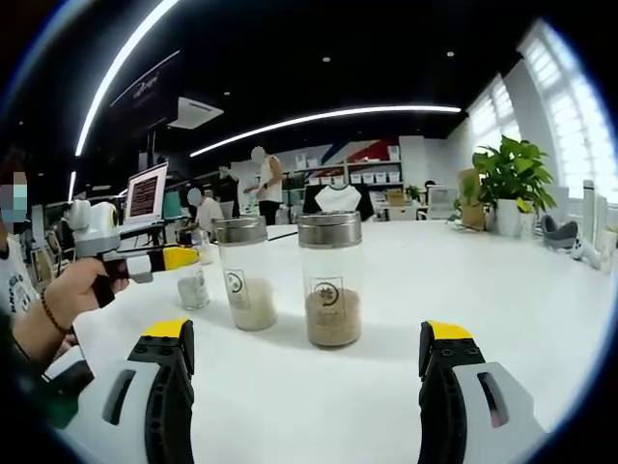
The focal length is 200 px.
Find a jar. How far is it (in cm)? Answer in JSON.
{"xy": [329, 236], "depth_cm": 14.6}
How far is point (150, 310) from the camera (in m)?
0.221
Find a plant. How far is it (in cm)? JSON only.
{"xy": [412, 190], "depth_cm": 280.6}
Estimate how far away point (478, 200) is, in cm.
54.6
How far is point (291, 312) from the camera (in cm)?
23.7
